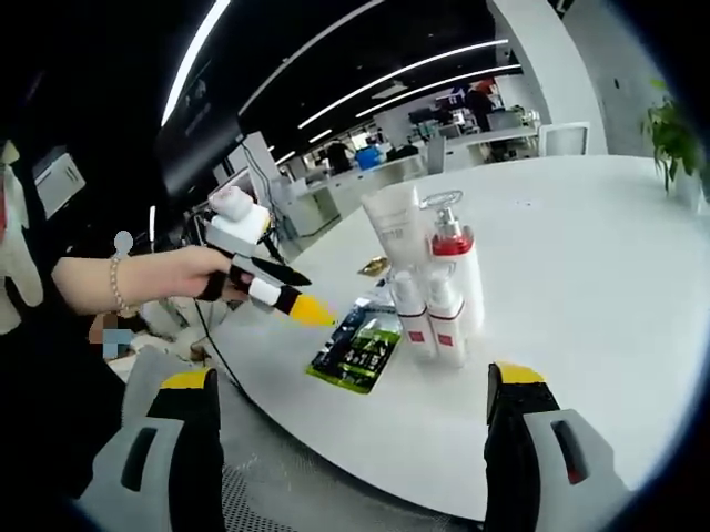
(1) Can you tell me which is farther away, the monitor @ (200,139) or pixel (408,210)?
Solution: The monitor @ (200,139), by depth.
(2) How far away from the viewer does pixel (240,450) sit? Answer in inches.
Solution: Pixel (240,450) sits about 8.5 inches away.
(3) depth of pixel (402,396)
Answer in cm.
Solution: Maybe 22.2 centimeters.
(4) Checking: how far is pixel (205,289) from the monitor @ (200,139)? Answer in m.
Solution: About 0.673 meters, straight-line.
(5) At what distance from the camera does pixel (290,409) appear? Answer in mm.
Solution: The depth is 259 millimeters.
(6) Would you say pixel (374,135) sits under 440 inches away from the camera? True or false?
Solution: true
